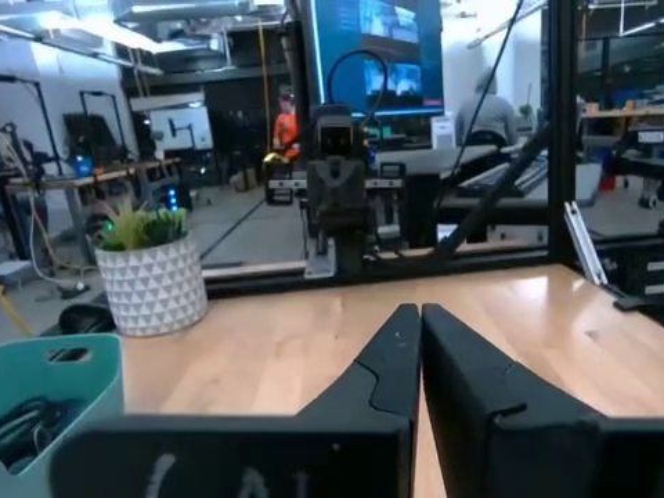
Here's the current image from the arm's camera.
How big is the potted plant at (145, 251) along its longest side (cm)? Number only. 17.7
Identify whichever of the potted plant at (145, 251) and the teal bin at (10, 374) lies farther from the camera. potted plant
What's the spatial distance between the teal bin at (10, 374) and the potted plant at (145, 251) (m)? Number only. 0.206
